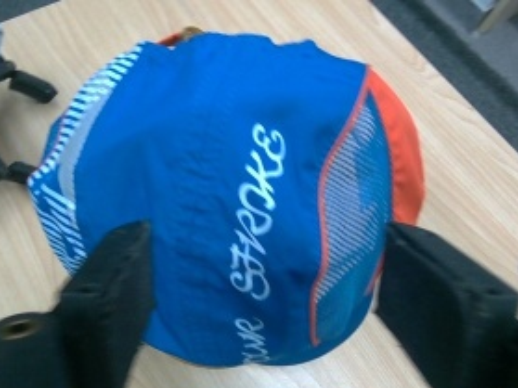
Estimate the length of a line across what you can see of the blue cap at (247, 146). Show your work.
Actual size ≈ 13.8 cm
Endpoints: (146, 341), (302, 41)
Apparent size = √((302 - 146)² + (341 - 41)²) = 338 px
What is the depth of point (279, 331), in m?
0.15
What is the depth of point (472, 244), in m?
0.40
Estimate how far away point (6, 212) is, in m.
0.37
